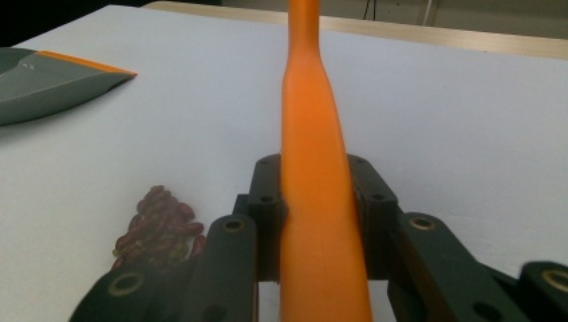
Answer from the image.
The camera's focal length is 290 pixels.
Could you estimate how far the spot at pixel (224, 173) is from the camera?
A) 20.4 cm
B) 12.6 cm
A
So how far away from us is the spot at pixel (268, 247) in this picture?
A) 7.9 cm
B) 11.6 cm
A
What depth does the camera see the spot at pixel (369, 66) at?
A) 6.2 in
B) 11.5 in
B
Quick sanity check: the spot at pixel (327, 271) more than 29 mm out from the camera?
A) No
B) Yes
B
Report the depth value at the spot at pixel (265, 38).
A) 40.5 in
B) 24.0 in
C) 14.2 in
C
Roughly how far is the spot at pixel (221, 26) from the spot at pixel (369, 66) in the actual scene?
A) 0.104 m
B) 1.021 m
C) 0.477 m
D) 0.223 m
D
